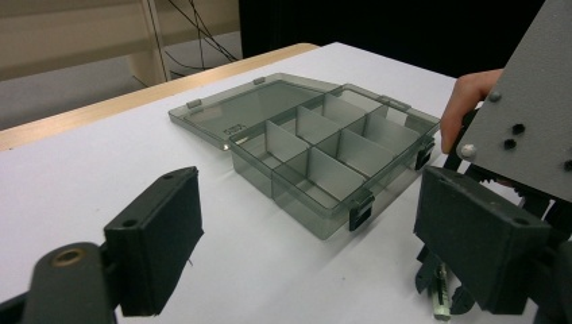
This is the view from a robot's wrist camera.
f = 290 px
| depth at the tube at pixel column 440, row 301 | 19.9 cm |
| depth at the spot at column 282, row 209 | 26.9 cm |
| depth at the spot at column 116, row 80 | 208.3 cm |
